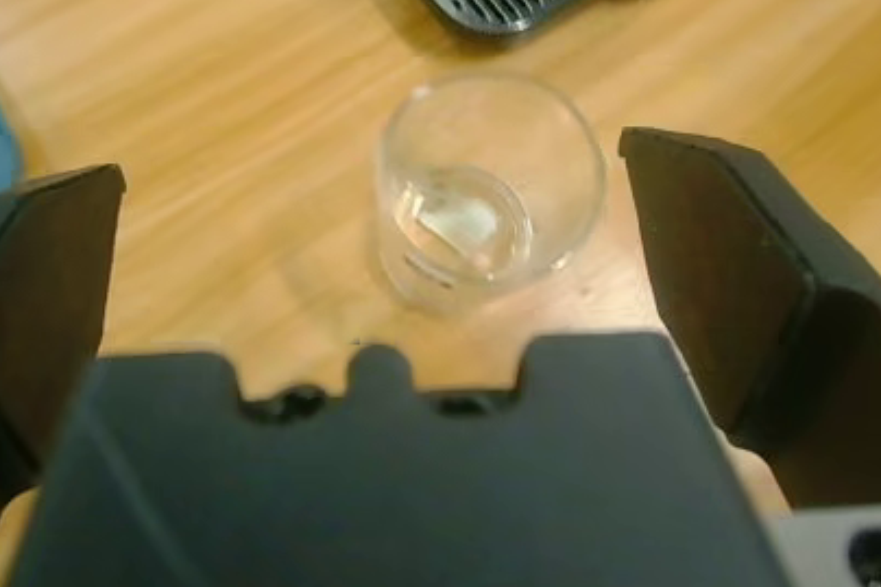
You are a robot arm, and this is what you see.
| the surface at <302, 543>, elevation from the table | 21.9 cm. |
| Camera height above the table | 26.8 cm. |
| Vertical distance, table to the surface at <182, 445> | 21.4 cm. |
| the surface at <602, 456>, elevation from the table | 21.6 cm. |
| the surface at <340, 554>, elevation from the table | 22.0 cm. |
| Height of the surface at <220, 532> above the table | 21.8 cm. |
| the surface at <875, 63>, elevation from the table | 0.0 cm. |
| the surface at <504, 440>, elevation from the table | 21.5 cm. |
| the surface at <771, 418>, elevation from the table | 18.0 cm. |
